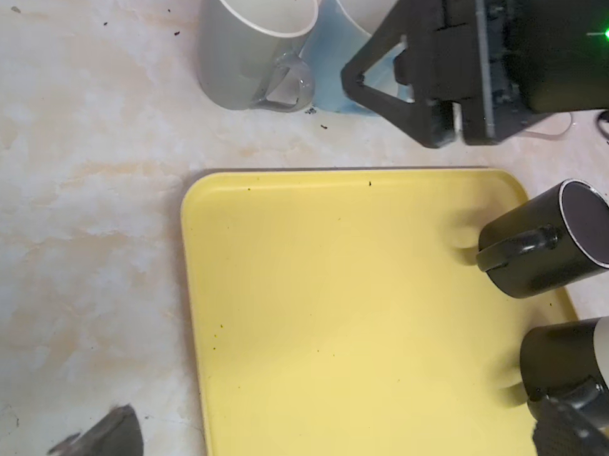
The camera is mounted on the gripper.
Suppose the left side of the image were blacked out. Would the black mug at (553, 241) be hidden?
Answer:
no
Nudging the black mug so it sits nearer the image's vertical centre line means moving it which way, right or left?
Answer:
left
